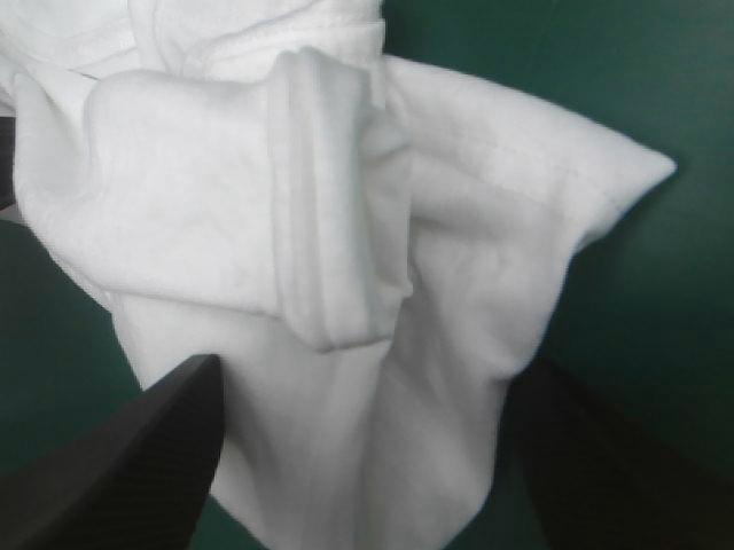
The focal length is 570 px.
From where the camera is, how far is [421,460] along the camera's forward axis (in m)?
0.134

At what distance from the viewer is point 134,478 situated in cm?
8.0

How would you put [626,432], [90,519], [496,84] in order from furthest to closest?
[496,84]
[626,432]
[90,519]

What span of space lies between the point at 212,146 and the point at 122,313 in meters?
0.050

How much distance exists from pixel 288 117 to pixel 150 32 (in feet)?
0.261

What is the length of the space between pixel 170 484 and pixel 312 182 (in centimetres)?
5.6

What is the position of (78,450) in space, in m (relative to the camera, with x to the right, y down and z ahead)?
(-0.041, 0.029, 0.081)

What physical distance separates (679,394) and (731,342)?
0.045 ft

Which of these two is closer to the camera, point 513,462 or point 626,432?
point 626,432

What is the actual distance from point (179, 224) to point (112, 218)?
1.7cm

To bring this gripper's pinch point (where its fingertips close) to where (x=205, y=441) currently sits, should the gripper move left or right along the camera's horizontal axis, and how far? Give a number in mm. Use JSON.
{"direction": "left", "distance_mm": 32}

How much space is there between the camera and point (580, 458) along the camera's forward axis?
9.2cm

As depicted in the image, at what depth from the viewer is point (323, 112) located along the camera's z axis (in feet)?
0.327

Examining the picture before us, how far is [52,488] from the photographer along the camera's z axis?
2.78 inches

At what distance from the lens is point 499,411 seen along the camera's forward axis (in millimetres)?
123

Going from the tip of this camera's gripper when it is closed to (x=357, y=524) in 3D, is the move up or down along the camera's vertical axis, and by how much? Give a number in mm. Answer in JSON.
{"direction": "down", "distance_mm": 34}

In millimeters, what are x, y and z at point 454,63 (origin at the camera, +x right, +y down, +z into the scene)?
(19, -40, 123)

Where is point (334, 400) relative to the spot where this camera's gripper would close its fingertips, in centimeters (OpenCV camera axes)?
(-0.8, 0.1, 0.1)

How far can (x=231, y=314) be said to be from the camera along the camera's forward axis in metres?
0.121

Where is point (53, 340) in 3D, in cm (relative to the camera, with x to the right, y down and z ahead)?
(-14.7, 4.4, 26.9)

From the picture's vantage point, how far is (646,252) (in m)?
0.104

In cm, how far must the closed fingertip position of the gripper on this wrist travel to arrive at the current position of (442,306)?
2.5

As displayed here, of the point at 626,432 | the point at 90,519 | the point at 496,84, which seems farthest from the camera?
the point at 496,84

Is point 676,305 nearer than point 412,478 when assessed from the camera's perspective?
Yes

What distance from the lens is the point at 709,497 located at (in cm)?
7.2

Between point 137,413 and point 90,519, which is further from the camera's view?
point 137,413
